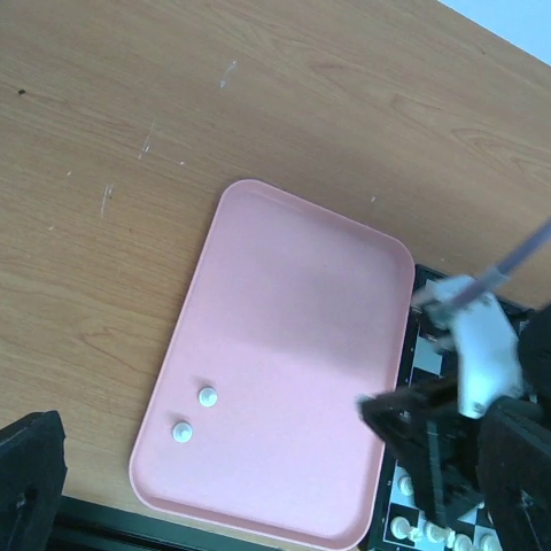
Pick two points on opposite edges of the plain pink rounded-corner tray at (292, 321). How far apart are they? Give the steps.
Real span ≈ 30.8 cm
Edge pixels: (237, 528), (341, 216)
Span in pixels = √((341 − 237)² + (528 − 216)²) = 329 px
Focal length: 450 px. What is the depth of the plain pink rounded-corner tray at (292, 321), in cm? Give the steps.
Distance from the camera = focal length × real span / span in pixels = 450 × 30.8 / 329 = 42.1 cm
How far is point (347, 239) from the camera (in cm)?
47.2
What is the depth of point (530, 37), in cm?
63.6
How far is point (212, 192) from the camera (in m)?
0.442
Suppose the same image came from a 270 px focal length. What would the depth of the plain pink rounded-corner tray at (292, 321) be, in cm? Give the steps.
Distance from the camera = focal length × real span / span in pixels = 270 × 30.8 / 329 = 25.3 cm
